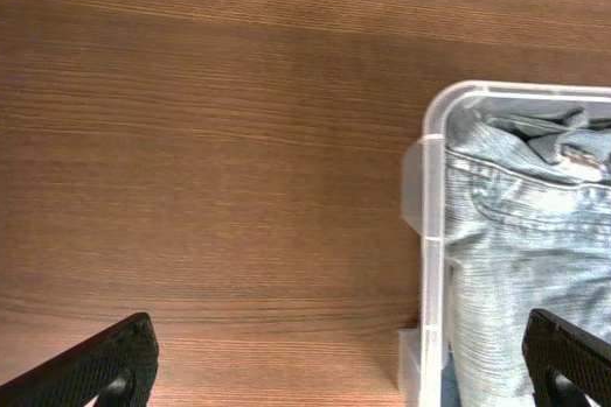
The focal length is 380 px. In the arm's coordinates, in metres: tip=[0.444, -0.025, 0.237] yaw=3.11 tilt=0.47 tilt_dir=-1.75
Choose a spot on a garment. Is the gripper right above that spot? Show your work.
Garment: pixel (569, 220)
Spot straight below the gripper: (320, 238)
Gap right in the image ≈ 0.169 m
Gap up in the image ≈ 0.021 m
Image right, in the arm's axes = (cos(yaw), sin(yaw)) = (cos(3.11), sin(3.11)) = (-1.000, 0.032)
Image up, in the arm's axes = (-sin(yaw), cos(yaw)) = (-0.032, -1.000)
Move = gap right × image right + gap up × image up = 0.169 × (-1.000, 0.032) + 0.021 × (-0.032, -1.000) = (-0.170, -0.016) m
Target = tip + move = (0.444, -0.025) + (-0.170, -0.016) = (0.274, -0.041) m
Distance to move = √((-0.170)² + (-0.016)²) = 0.171 m
Lined up (within 0.02 m)? 0.171 ≥ 0.02, so no
